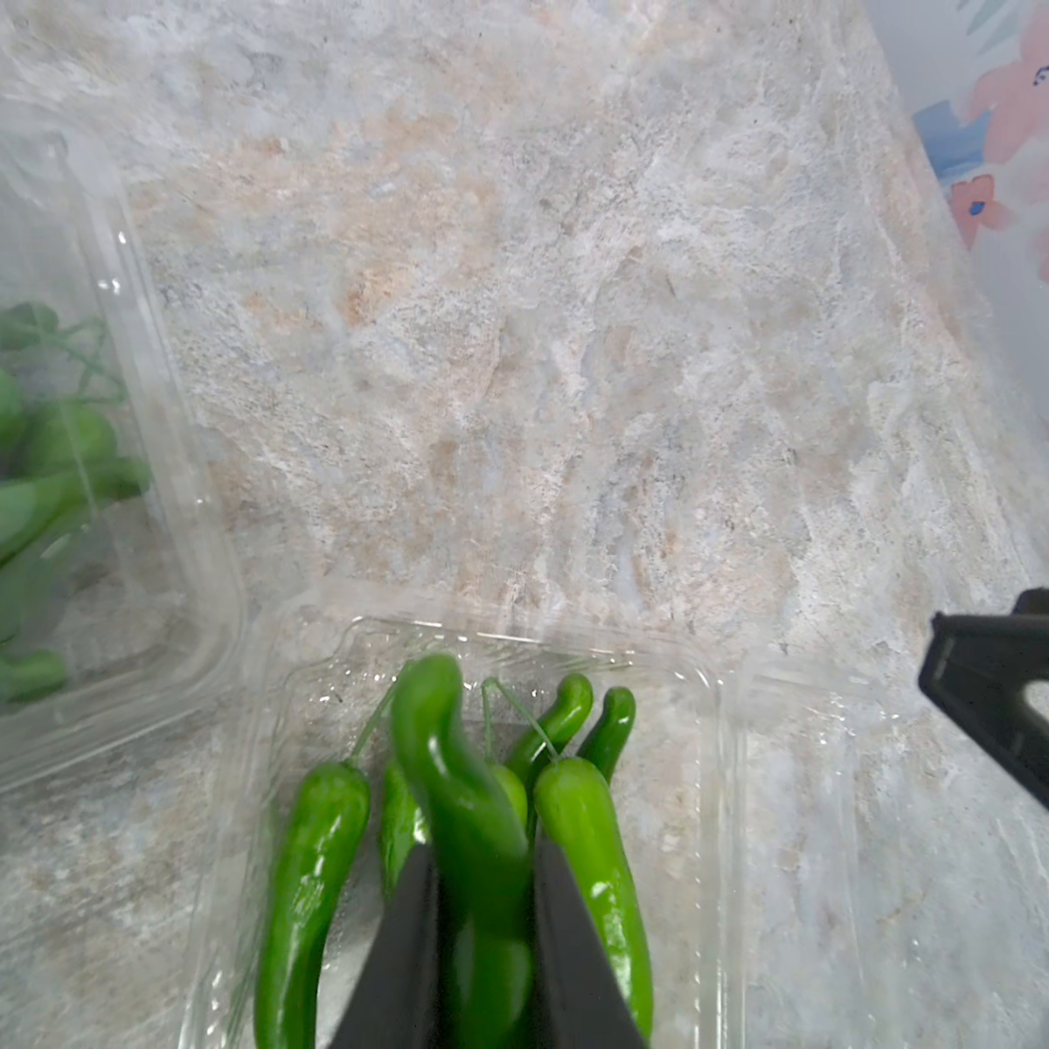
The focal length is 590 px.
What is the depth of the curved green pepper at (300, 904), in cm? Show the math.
Real size ~ 1.7 cm
Endpoints: (271, 898), (334, 913)
Size in the image = sqrt((334 - 271)**2 + (913 - 898)**2) = 65 px
Depth = focal length * real size / size in the image = 590 * 1.7 / 65 = 15.4 cm
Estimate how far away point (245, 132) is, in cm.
20.3
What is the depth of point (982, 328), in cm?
34.5
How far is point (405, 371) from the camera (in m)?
0.207
